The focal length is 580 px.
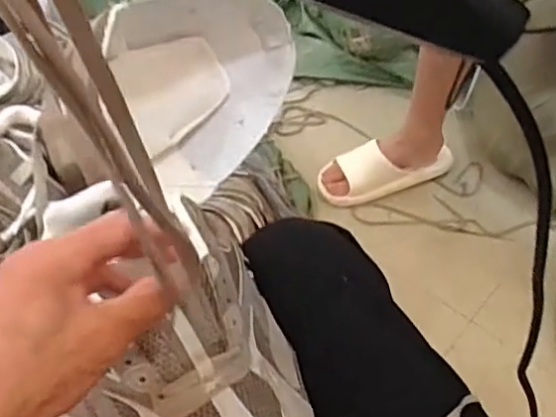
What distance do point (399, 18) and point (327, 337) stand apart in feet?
1.06

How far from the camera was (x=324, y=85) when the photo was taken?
1.41m

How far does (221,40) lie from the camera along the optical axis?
604mm

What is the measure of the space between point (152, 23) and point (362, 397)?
368 millimetres

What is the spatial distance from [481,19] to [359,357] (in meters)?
0.32

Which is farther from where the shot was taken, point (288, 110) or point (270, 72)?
point (288, 110)

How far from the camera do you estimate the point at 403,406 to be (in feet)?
1.30

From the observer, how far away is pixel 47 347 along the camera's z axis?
0.847 feet

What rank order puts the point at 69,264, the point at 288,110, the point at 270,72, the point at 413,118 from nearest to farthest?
the point at 69,264, the point at 270,72, the point at 413,118, the point at 288,110

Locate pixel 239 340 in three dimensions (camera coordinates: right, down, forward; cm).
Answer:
(-2.3, 8.6, 38.5)

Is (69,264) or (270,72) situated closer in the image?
(69,264)

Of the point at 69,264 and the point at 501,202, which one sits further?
the point at 501,202

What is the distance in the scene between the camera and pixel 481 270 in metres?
1.00

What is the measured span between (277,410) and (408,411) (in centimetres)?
9.4

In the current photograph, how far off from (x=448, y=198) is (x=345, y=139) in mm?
278

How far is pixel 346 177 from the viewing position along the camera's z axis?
1131 mm

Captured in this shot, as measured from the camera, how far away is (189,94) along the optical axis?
1.844 ft

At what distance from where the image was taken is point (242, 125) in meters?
0.57

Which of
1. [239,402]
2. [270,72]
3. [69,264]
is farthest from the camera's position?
[270,72]

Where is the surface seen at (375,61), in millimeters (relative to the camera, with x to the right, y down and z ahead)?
(236, -350, 1375)

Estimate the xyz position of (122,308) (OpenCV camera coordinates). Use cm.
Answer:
(-6.9, 4.5, 27.6)

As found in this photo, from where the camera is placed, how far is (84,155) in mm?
462

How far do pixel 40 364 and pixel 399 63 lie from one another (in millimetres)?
1247
